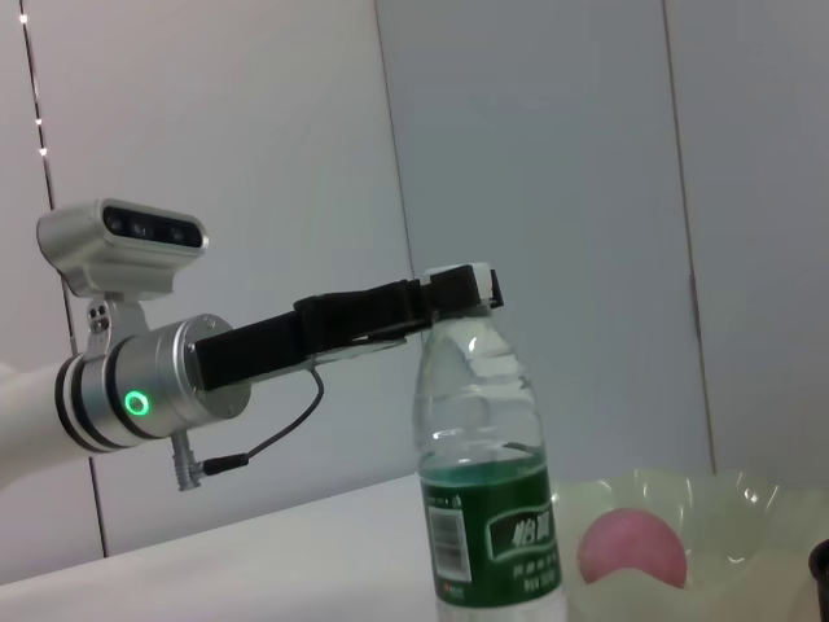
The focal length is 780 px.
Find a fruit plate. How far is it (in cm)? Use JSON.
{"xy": [726, 498], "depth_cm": 58.4}
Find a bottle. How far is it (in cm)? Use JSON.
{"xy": [487, 480], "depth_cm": 33.7}
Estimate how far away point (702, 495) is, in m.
0.59
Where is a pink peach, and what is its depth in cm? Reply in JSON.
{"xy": [630, 547], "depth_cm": 49.4}
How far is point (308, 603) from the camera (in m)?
0.59
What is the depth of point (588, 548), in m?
0.52
